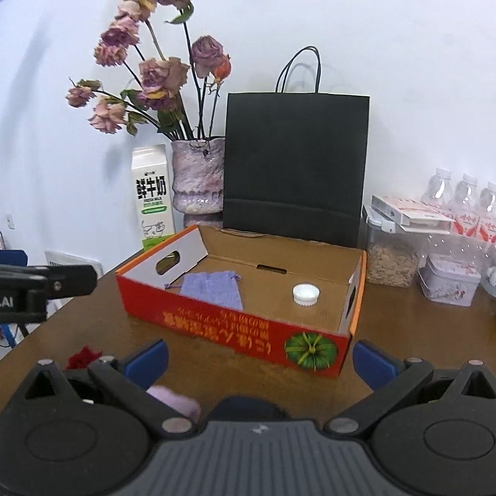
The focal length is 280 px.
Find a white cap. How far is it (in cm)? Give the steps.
Pixel: (306, 295)
Endpoints: (293, 294), (319, 294)
Size in the image = 319 - 293 = 26 px
Real size: about 4.0 cm
Depth = focal length * real size / size in the image = 280 * 4.0 / 26 = 43.1 cm
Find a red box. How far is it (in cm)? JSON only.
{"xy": [310, 338], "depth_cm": 28.6}
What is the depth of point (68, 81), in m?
0.590
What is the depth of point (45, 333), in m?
0.347
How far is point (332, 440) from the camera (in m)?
0.050
